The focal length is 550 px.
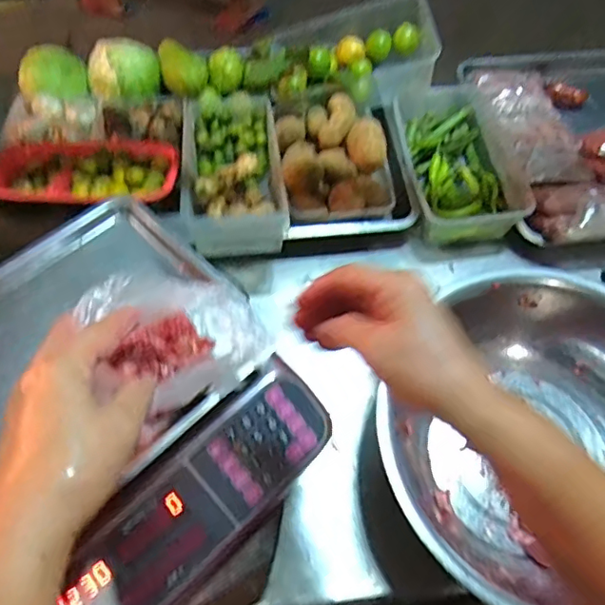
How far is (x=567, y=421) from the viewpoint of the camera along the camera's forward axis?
0.694 m

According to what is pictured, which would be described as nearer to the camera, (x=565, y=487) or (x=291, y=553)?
(x=565, y=487)

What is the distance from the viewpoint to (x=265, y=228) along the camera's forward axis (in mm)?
713

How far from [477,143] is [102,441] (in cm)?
77.6

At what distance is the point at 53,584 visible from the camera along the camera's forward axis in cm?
23.0

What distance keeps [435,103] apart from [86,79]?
54.5cm

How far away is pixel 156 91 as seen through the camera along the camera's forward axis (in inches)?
33.80

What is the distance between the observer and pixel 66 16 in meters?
2.129

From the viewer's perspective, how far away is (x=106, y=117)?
0.815m

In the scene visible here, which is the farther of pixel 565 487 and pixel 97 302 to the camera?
pixel 97 302

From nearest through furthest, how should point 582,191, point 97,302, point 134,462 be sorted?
point 97,302, point 134,462, point 582,191

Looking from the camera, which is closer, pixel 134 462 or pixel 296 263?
pixel 134 462

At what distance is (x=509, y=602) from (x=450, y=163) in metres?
0.611

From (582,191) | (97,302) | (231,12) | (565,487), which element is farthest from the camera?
(231,12)

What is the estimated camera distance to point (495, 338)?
0.718 m

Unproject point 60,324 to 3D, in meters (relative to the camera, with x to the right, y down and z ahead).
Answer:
(-0.150, 0.014, 0.342)

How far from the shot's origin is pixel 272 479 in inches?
20.23

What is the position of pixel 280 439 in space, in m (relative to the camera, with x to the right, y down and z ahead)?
(-0.021, 0.128, 0.519)

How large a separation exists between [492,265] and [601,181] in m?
0.210

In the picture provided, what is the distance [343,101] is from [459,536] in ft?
1.982

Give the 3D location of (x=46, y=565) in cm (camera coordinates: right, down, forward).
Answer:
(-10.6, 10.9, 22.9)

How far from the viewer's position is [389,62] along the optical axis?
35.04 inches

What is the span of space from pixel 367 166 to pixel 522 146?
0.257m
